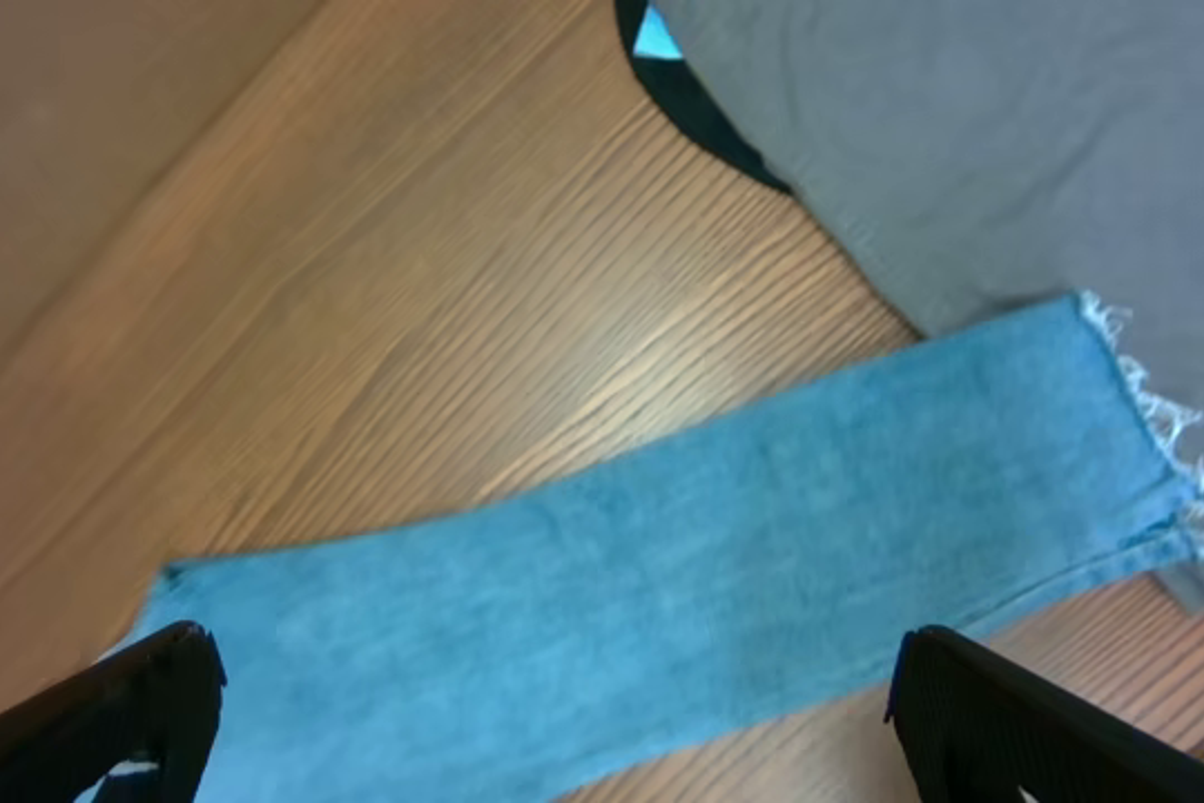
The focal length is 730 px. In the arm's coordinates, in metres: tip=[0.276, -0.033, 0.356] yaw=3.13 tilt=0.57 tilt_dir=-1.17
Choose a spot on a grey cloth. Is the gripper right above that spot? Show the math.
Grey cloth: pixel (1020, 143)
Spot straight below the gripper: (703, 504)
Gap right in the image: about 0.174 m
Gap up in the image: about 0.202 m
Image right, in the arm's axes = (cos(yaw), sin(yaw)) = (cos(3.13), sin(3.13)) = (-1.000, 0.012)
Image up, in the arm's axes = (-sin(yaw), cos(yaw)) = (-0.012, -1.000)
Move = gap right * image right + gap up * image up = 0.174 * (-1.000, 0.012) + 0.202 * (-0.012, -1.000) = (-0.176, -0.200) m
Goal = tip + move = (0.276, -0.033) + (-0.176, -0.200) = (0.100, -0.233) m
Length of the move = sqrt((-0.176)^2 + (-0.200)^2) = 0.266 m
Lined up (within 0.02 m)? 0.266 >= 0.02, so no
